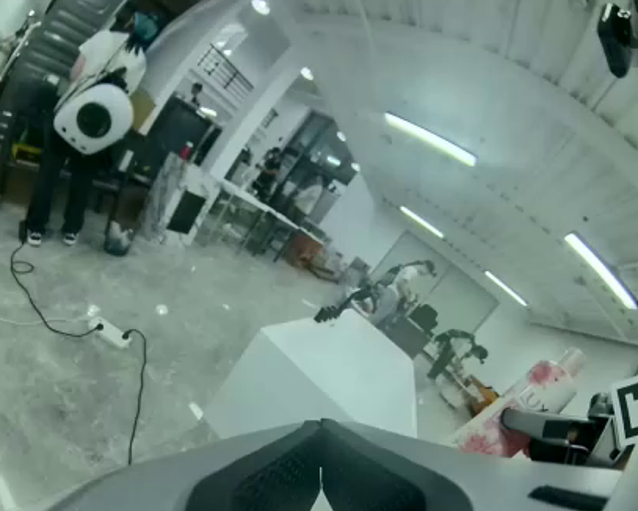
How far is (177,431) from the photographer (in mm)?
713

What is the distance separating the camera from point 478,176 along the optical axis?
2925mm

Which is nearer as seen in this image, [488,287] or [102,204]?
[102,204]

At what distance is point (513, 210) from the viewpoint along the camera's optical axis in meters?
2.876

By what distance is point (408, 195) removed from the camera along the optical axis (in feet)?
16.866

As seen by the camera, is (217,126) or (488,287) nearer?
(217,126)

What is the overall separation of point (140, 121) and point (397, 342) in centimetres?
374.1

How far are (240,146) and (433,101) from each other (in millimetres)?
2240

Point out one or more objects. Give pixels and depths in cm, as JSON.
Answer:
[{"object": "tub", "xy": [319, 372], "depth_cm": 79.6}]

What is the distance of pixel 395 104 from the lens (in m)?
2.886

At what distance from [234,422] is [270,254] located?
3901 millimetres

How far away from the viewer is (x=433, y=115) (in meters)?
2.594

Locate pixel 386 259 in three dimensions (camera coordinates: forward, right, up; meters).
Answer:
(5.551, 1.591, -0.066)

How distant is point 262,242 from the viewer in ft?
12.816

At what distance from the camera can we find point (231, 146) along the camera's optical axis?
2.659m

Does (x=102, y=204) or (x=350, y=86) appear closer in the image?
(x=102, y=204)

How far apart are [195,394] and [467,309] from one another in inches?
219.43

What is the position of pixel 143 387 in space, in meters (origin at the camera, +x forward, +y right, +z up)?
(0.793, -0.792, -0.557)
